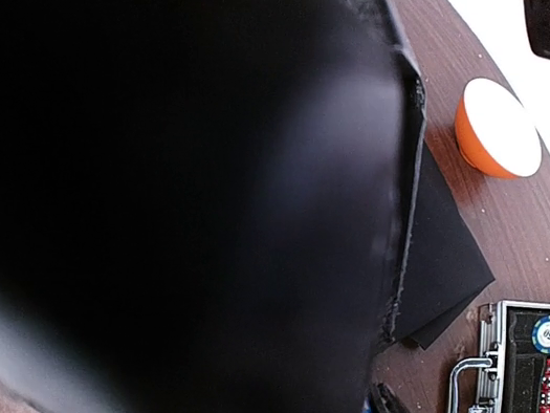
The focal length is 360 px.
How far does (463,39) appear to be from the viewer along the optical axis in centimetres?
44.3

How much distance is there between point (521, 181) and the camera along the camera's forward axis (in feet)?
1.207

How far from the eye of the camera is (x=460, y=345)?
0.275m

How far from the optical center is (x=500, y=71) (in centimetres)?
44.4

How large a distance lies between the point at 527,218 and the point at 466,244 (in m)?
0.141

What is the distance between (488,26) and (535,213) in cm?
31.1

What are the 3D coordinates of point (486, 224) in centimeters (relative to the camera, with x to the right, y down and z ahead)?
(22.2, 1.9, 32.8)

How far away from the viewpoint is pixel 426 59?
0.396 meters

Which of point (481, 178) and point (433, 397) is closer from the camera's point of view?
point (433, 397)

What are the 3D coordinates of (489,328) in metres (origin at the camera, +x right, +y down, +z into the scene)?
(0.195, 0.112, 0.271)

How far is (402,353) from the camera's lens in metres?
0.261

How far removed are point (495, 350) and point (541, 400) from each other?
0.371 ft

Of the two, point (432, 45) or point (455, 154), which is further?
point (432, 45)

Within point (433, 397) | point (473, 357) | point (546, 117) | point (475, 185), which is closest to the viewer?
point (433, 397)

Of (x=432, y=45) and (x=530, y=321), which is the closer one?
(x=530, y=321)

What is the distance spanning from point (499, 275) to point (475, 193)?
9.1 centimetres

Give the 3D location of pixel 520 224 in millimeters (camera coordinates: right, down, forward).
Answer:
(282, 20, 342)

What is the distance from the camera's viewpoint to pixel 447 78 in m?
0.394

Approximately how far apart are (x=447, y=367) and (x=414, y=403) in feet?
0.150

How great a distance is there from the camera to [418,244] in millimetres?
282

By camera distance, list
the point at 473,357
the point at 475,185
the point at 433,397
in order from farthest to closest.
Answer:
the point at 475,185 > the point at 473,357 > the point at 433,397

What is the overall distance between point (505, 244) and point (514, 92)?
0.269 meters

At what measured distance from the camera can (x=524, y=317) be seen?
0.276 m
